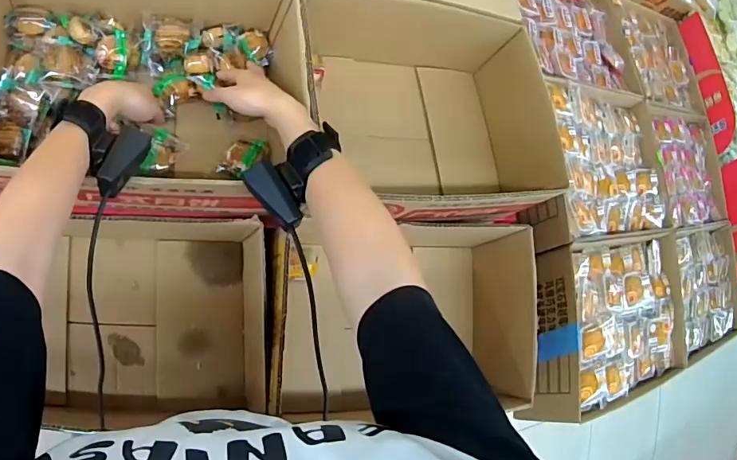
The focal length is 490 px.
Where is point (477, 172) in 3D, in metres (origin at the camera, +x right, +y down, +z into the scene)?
(0.183, -0.087, 0.796)

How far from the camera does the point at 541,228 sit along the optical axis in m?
0.830

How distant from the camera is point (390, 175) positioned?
740 mm

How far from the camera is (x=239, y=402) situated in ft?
2.176

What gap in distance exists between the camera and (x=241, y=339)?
67.4 cm

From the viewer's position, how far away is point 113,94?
0.422 m

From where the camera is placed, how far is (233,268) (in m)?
0.689

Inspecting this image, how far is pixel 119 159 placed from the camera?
0.398 metres

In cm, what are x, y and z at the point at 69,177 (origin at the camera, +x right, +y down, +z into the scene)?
(-24.3, -3.8, 34.5)

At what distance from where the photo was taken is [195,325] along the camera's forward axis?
2.130ft

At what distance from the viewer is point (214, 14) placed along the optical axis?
59.3cm
